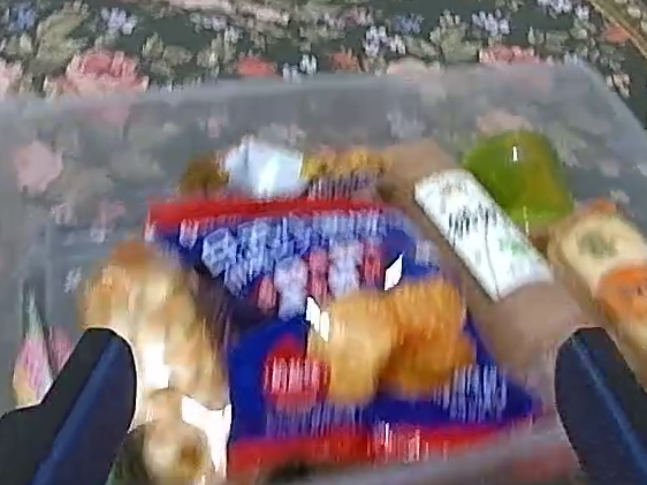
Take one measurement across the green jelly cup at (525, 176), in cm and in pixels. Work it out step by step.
Real size ~ 4.5 cm
Edges: (489, 137), (563, 217)
Size in pixels = sqrt((563 - 489)**2 + (217 - 137)**2) = 109 px
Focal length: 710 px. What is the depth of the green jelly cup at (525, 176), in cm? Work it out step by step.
Distance = focal length * real size / size in pixels = 710 * 4.5 / 109 = 29.3 cm
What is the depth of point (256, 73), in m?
0.398
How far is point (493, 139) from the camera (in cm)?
29.0
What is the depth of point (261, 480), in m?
0.153
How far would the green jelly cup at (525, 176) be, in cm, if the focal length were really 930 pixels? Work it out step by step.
Distance = focal length * real size / size in pixels = 930 * 4.5 / 109 = 38.4 cm
